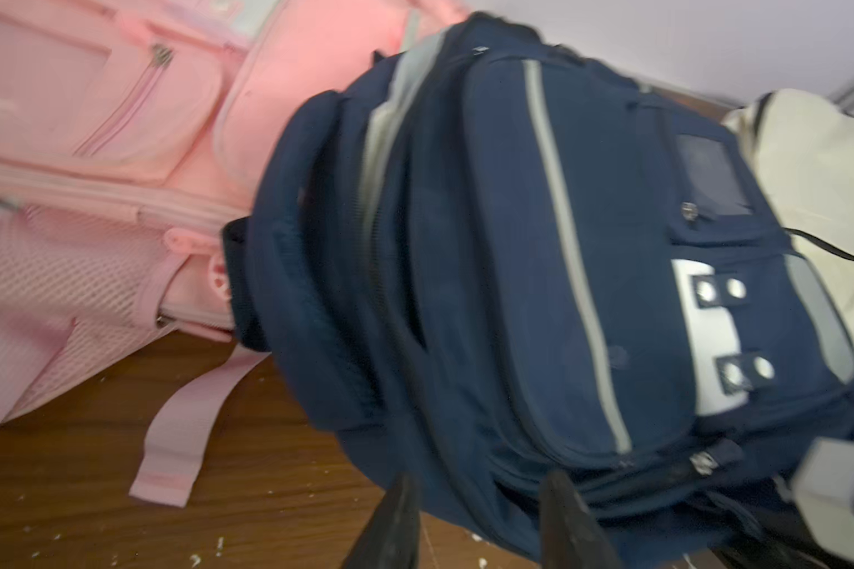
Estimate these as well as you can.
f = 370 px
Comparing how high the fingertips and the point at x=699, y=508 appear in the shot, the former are higher.
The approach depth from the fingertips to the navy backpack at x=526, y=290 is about 7.4cm.
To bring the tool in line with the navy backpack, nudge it right.
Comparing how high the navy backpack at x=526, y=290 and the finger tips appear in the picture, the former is higher.
